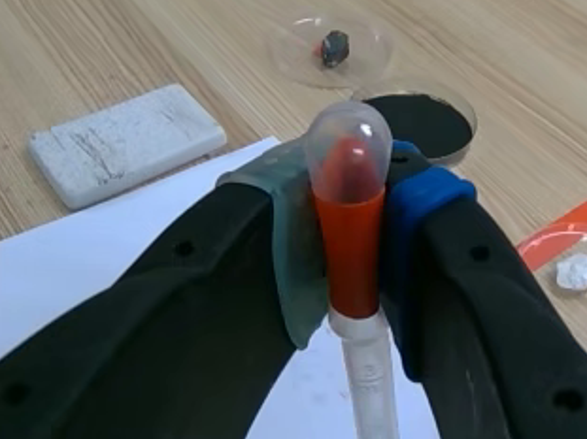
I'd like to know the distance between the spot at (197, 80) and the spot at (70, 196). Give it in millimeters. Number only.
139

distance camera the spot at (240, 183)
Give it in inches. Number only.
4

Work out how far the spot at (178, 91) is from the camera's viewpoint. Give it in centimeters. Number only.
51

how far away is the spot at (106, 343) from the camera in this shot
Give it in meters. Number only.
0.07

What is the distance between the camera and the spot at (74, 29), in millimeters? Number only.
583

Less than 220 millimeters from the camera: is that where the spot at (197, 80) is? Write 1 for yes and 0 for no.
0

